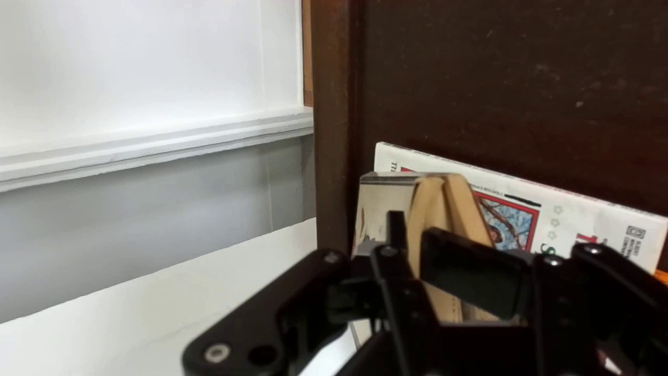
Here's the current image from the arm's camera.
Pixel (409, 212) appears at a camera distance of 17 cm.
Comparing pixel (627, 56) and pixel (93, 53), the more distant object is pixel (93, 53).
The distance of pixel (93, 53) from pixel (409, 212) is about 121 cm.
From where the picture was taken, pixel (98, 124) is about 112 cm away.
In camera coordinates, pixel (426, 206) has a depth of 16 cm.
